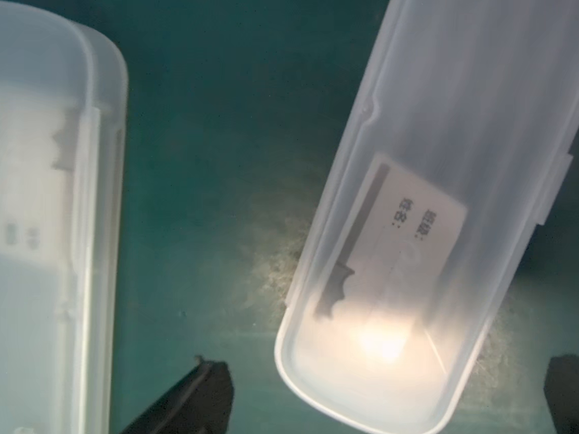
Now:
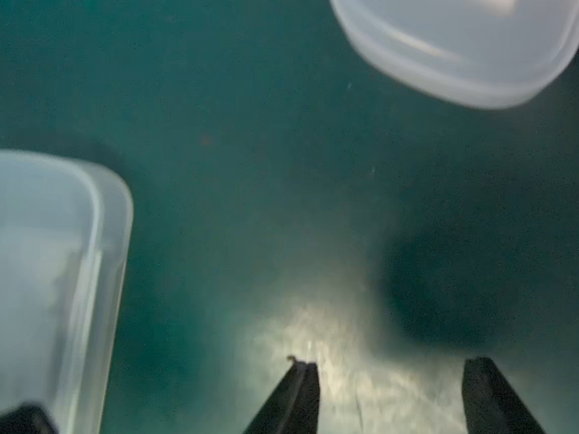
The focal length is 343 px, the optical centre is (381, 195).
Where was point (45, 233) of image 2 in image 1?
[39, 87]
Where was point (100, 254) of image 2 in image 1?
[99, 111]
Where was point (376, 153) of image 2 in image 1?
[373, 1]
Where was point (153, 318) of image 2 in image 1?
[158, 176]
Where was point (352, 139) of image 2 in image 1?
out of view
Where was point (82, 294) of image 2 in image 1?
[85, 147]
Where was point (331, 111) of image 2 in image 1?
out of view
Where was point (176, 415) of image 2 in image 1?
[189, 264]
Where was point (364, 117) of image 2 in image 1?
out of view
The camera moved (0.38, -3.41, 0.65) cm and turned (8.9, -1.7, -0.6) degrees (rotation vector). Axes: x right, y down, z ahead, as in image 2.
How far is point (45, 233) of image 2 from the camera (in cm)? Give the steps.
Same point in image 1: (39, 87)
Lens distortion: small, but non-square pixels can throw off triangulation
Depth by eye ≈ 13.8 cm
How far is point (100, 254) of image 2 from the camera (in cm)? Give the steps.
Same point in image 1: (99, 111)
Lens distortion: small, but non-square pixels can throw off triangulation
Depth by eye ≈ 13.4 cm
